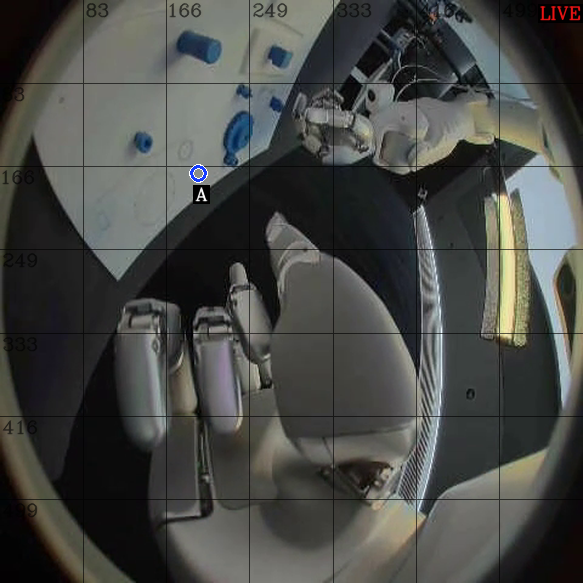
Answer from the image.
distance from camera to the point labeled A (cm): 21.0
